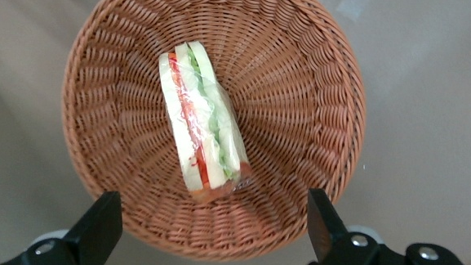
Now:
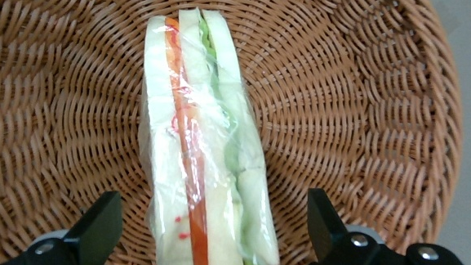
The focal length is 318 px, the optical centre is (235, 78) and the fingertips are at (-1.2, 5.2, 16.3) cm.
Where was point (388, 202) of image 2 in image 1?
[326, 152]
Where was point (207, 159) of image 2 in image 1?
[199, 128]
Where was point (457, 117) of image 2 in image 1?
[360, 97]
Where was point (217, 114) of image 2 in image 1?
[203, 104]
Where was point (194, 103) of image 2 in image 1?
[190, 101]
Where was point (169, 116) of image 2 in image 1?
[179, 111]
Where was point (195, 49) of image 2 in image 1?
[187, 70]
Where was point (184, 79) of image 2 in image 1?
[184, 89]
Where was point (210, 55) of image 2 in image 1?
[196, 71]
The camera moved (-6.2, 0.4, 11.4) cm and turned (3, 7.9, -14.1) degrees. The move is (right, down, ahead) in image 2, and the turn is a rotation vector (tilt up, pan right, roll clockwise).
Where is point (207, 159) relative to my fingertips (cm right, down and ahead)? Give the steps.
In image 1: (199, 128)
Lens distortion: small
With the camera's turn undone = (199, 128) rotated by (-3, -7.9, 14.1) degrees = (140, 131)
Disparity in x = 140 - 207 = -67 px
Pixels from centre = 140 - 235 = -95 px
Depth = (focal length * move right - pixels from centre * move ahead) / disparity = (318 * (-6.2) - (-95) * 11.4) / (-67) = (-1971.6 - (-1083)) / (-67) = -888.6 / (-67) = 13.3 cm
Right of the camera = (x - centre x) * depth / focal length = (207 - 235) * 13.3 / 318 = -1.2 cm
Down from the camera = (y - centre y) * depth / focal length = (159 - 78) * 13.3 / 318 = 3.4 cm
Offset = (right, down, depth) - fingertips = (-1.2, 3.4, 13.3) - (-1.2, 5.2, 16.3) = (0.0, -1.8, -3.0) cm
Between the fingers? no
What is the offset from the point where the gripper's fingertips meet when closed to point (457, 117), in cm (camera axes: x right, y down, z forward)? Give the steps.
In image 1: (360, 97)
Lens distortion: small
With the camera's turn undone = (360, 97) rotated by (-3, -7.9, 14.1) degrees = (303, 136)
Disparity in x = 303 - 457 = -154 px
Pixels from centre = 303 - 235 = 68 px
Depth = (focal length * move right - pixels from centre * move ahead) / disparity = (318 * (-6.2) - 68 * 11.4) / (-154) = (-1971.6 - 775.2) / (-154) = -2746.8 / (-154) = 17.8 cm
Right of the camera = (x - centre x) * depth / focal length = (457 - 235) * 17.8 / 318 = 12.4 cm
Down from the camera = (y - centre y) * depth / focal length = (117 - 78) * 17.8 / 318 = 2.2 cm
Offset = (right, down, depth) - fingertips = (12.4, 2.2, 17.8) - (-1.2, 5.2, 16.3) = (13.6, -3.0, 1.5) cm
Between the fingers? no
